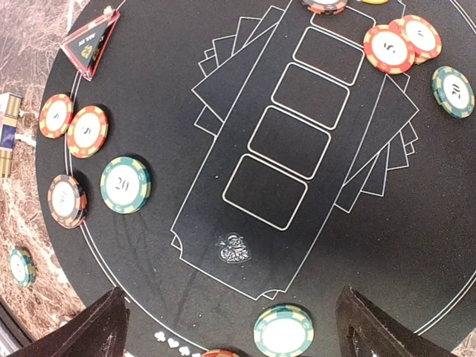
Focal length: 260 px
how far is the hand from the triangular dealer marker at the finger tips
A rough figure will do. Don't use digits.
Answer: Twenty-three centimetres
